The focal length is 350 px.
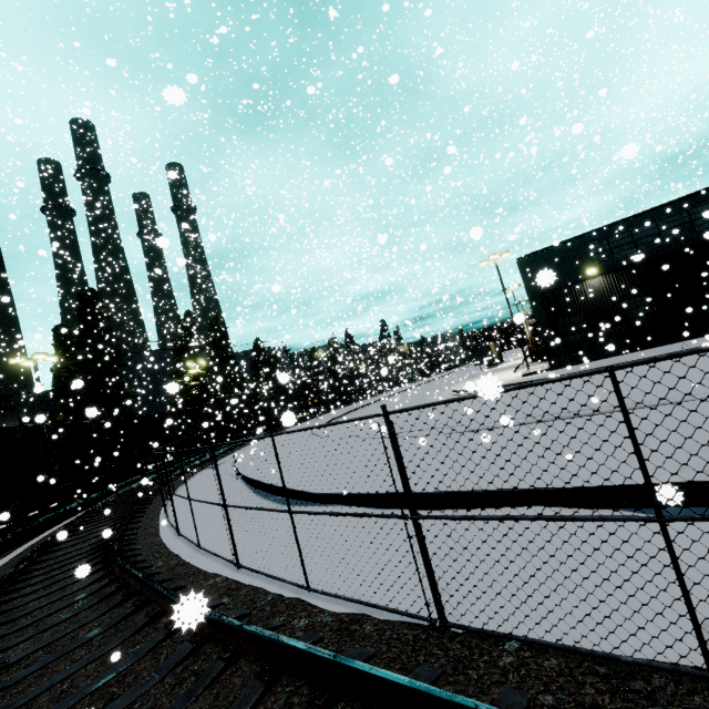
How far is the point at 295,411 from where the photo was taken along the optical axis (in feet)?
133

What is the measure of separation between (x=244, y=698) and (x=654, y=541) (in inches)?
171

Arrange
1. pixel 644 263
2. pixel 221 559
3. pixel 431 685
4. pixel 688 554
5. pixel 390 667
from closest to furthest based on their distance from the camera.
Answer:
pixel 431 685, pixel 390 667, pixel 688 554, pixel 221 559, pixel 644 263

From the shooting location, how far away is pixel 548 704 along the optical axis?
7.60ft

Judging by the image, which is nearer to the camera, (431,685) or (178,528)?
(431,685)

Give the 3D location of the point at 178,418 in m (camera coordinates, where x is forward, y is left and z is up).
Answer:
(30.19, 14.95, -5.42)

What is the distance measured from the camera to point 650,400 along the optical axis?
9.06m

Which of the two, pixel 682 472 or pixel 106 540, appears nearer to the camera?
pixel 682 472

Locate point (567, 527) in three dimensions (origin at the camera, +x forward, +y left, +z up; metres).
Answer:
(4.52, -2.72, -2.21)

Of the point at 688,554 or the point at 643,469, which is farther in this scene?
the point at 688,554

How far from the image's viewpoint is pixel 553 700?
2336mm

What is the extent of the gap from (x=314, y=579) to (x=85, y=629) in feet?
10.9

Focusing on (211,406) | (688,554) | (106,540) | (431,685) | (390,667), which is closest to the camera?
(431,685)

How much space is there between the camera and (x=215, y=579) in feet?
18.8

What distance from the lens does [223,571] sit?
6043mm

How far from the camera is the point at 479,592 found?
3.75 meters

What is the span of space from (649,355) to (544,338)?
19.8 ft

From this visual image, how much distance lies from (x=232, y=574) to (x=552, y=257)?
25.1 m

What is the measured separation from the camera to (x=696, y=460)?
5074mm

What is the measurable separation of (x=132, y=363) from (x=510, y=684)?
48.9 metres

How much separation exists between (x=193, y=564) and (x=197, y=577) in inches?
34.7

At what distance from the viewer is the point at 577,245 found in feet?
74.1

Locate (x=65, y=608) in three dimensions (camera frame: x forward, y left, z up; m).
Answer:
(5.96, 4.85, -4.28)
